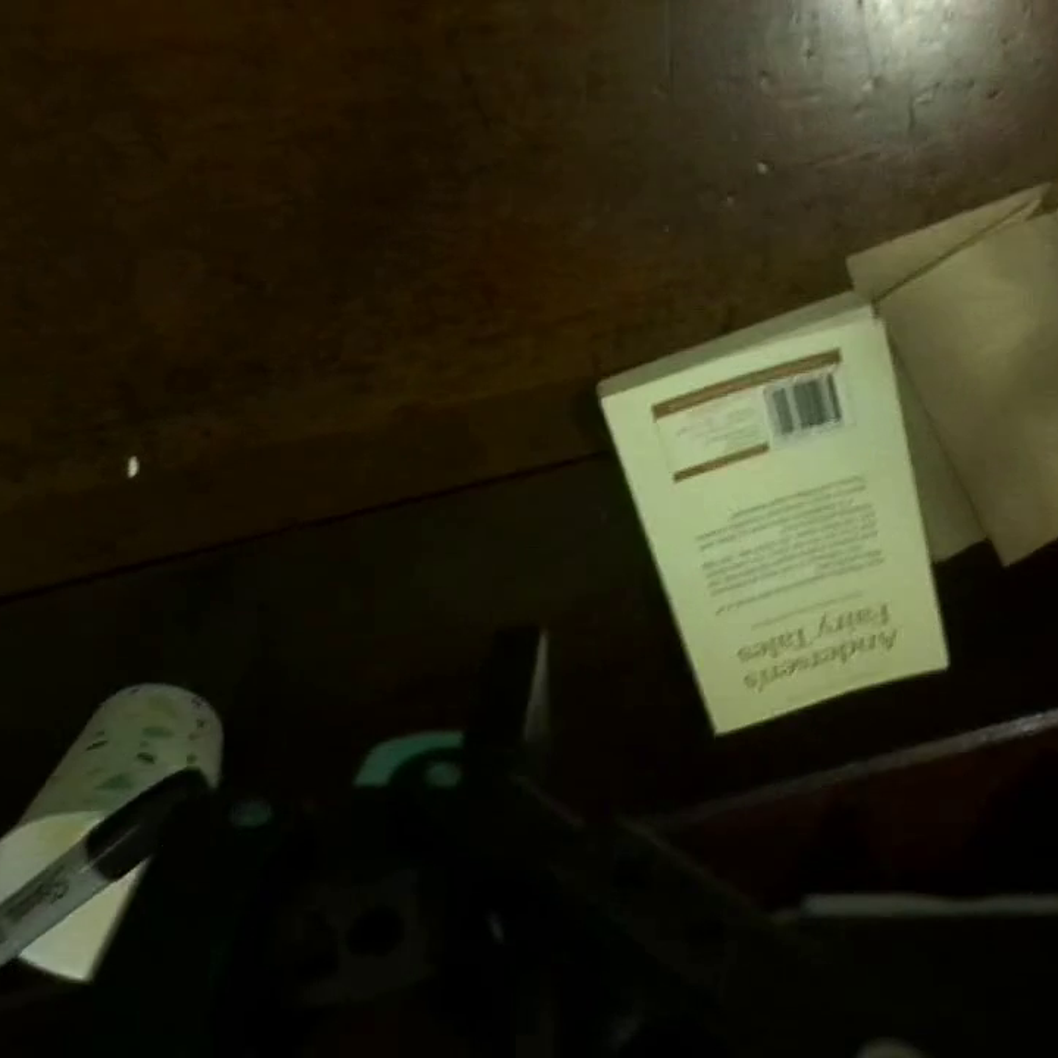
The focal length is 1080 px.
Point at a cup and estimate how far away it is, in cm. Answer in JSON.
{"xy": [153, 732], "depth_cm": 47.3}
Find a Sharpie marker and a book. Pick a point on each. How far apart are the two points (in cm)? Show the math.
Sharpie marker: at (108, 854), depth ≈ 39.9 cm
Book: at (754, 423), depth ≈ 48.2 cm
Gap in the image plane ≈ 30.0 cm
Depth gap = 48.2 - 39.9 = 8.3 cm
Total distance = sqrt(gap in the image plane^2 + depth gap^2) = sqrt(30.0^2 + 8.3^2) = 31.1 cm
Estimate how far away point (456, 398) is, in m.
0.482
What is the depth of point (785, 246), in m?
0.477
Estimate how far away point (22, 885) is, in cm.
41.9
